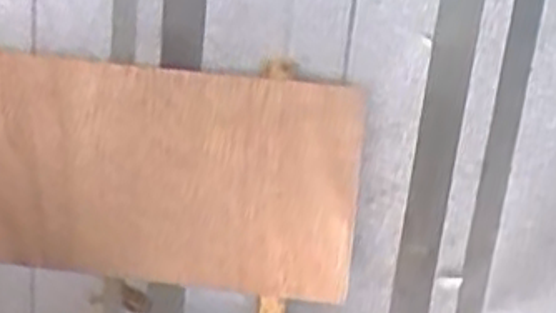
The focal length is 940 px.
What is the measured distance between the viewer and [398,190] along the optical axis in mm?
752

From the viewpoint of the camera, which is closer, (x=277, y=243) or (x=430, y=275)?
(x=277, y=243)

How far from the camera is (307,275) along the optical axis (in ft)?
2.215

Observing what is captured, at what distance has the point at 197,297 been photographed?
0.809 m

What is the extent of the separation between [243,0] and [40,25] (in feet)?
0.536

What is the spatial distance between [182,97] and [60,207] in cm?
12.0

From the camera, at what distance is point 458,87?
774 millimetres

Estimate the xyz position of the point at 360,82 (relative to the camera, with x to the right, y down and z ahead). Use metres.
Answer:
(0.064, -0.058, 0.736)

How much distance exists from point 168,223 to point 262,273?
7.6 centimetres

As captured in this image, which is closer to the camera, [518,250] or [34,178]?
[34,178]

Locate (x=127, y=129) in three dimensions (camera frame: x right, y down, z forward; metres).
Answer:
(-0.109, -0.020, 0.680)

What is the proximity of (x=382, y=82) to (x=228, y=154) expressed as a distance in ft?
0.449

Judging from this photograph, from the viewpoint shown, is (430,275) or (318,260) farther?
(430,275)

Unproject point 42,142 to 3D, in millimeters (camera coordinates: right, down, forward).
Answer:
(-173, -10, 684)

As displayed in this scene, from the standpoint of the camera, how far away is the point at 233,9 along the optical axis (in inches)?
28.30

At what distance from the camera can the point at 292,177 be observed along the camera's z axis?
0.675 m

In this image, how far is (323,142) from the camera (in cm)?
67.5

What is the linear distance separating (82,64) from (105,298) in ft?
0.754

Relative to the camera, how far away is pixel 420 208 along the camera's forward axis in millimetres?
744

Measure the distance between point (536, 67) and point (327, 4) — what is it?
164 mm

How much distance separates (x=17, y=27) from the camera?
2.408 ft
